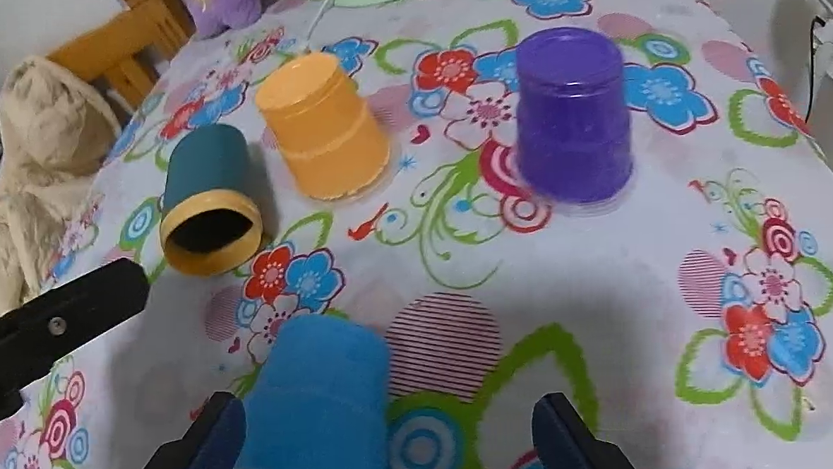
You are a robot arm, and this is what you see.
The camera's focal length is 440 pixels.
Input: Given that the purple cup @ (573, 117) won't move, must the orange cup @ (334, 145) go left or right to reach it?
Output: right
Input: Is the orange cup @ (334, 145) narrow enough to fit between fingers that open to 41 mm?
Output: no
